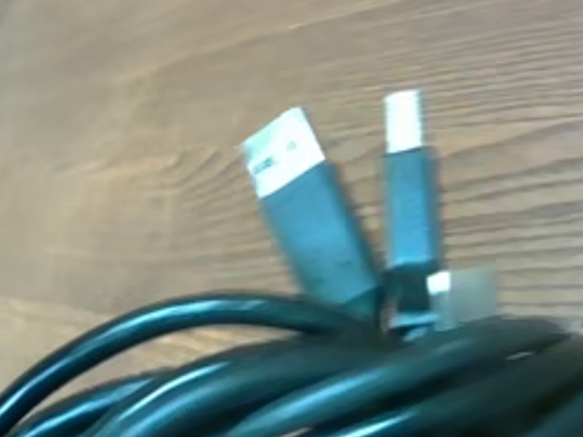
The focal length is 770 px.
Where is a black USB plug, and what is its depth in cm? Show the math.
Position in the image: (302, 198)
Edge pixels: (278, 241), (348, 207)
Size in the image = √((348 - 278)² + (241 - 207)²) = 78 px
Real size ≈ 1.3 cm
Distance from the camera = focal length × real size / size in the image = 770 × 1.3 / 78 = 12.8 cm
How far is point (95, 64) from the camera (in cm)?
67.9
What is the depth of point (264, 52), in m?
0.504
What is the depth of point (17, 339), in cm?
57.6
